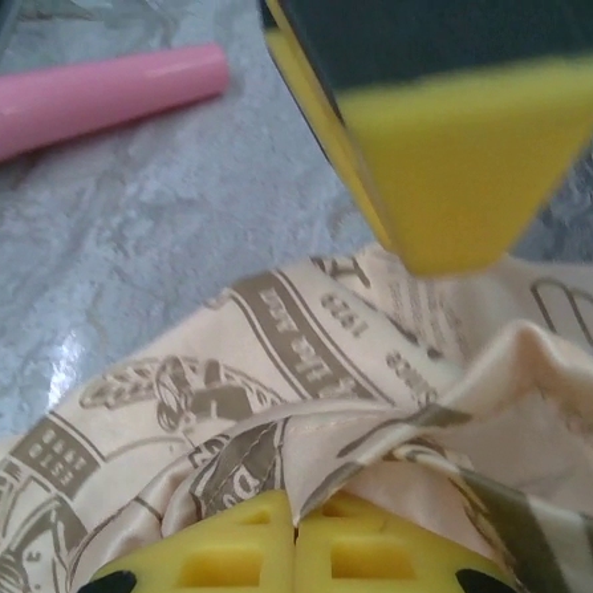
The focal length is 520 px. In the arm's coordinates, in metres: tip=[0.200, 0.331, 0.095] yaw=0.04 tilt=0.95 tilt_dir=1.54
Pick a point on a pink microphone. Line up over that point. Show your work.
Pink microphone: at (64, 112)
Going straight down, the gripper lands at: (268, 553)
Error right in the image: about -0.087 m
Error up in the image: about 0.164 m
Image right, in the arm's axes = (cos(yaw), sin(yaw)) = (cos(0.04), sin(0.04)) = (0.999, 0.040)
Image up, in the arm's axes = (-sin(yaw), cos(yaw)) = (-0.040, 0.999)
Move = error right * image right + error up * image up = -0.087 * (0.999, 0.040) + 0.164 * (-0.040, 0.999) = (-0.093, 0.160) m
Goal = tip + move = (0.200, 0.331) + (-0.093, 0.160) = (0.107, 0.491) m
Distance to move = sqrt((-0.093)^2 + 0.160^2) = 0.185 m
Already lined up (within 0.02 m)? 0.185 >= 0.02, so no
